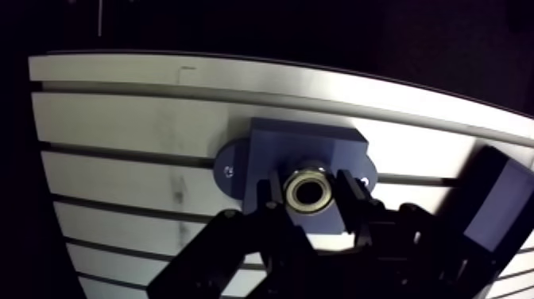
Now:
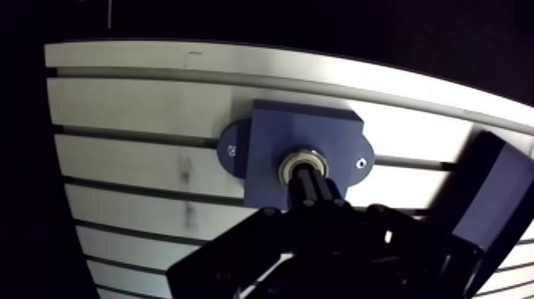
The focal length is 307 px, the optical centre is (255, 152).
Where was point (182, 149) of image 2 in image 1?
[175, 168]
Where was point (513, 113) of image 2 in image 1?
[516, 126]
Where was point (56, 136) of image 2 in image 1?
[42, 153]
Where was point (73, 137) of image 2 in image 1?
[61, 155]
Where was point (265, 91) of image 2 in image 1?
[264, 108]
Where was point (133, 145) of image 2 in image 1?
[123, 164]
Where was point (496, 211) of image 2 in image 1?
[495, 224]
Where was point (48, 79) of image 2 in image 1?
[34, 94]
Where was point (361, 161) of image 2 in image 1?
[364, 180]
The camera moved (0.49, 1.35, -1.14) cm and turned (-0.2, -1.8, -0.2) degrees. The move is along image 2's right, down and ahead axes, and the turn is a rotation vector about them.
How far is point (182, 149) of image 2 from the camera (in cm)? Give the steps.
Match in image 1: (175, 168)
Lens distortion: small
Without the rotation = (175, 168) rotated by (0.2, 1.8, 0.2) degrees = (185, 167)
Parallax in y = 167 − 149 = 18 px
Pixels from centre = 167 − 152 = 15 px
Depth = (focal length × move down − pixels from centre × move ahead) / parallax = (307 × 1.35 − 15 × (-1.14)) / 18 = (414.45 − (-17.1)) / 18 = 431.55 / 18 = 24.0 cm
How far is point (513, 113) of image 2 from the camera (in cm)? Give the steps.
Match in image 1: (516, 126)
Lens distortion: too large to triangulate
Depth ≈ 21.0 cm
